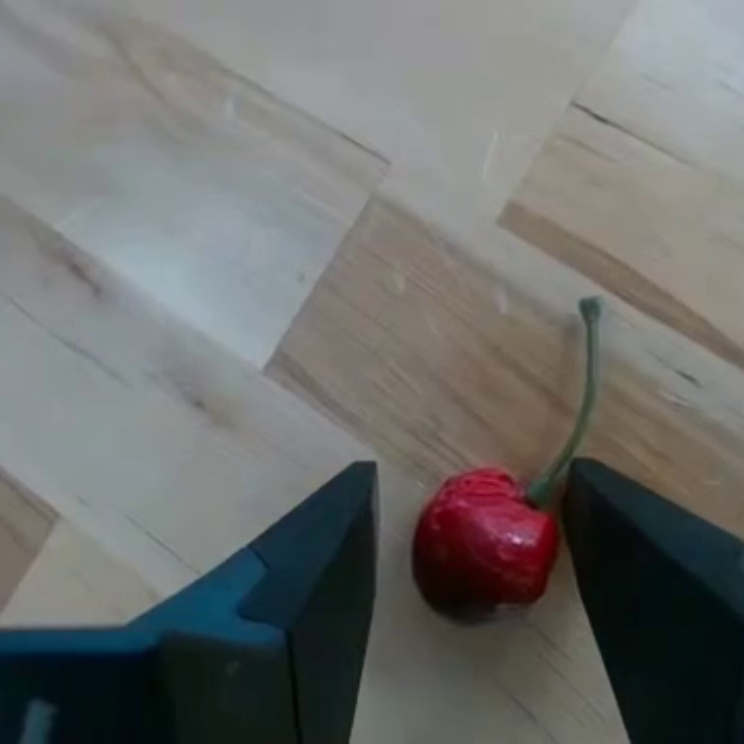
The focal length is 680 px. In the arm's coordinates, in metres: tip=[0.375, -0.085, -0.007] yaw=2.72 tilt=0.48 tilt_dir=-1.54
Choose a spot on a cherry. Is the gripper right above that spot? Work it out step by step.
Cherry: pixel (484, 546)
Where the gripper would land: (488, 492)
Gap right in the picture: about 0.000 m
Gap up in the picture: about -0.007 m
Picture right, in the arm's axes = (cos(yaw), sin(yaw)) = (cos(2.72), sin(2.72)) = (-0.912, 0.409)
Picture up, in the arm's axes = (-sin(yaw), cos(yaw)) = (-0.409, -0.912)
Move = gap right * picture right + gap up * picture up = 0.000 * (-0.912, 0.409) + (-0.007) * (-0.409, -0.912) = (0.003, 0.006) m
Target = tip + move = (0.375, -0.085) + (0.003, 0.006) = (0.378, -0.079) m
Length of the move = sqrt(0.003^2 + 0.006^2) = 0.007 m
Lined up (within 0.02 m)? 0.007 < 0.02, so yes
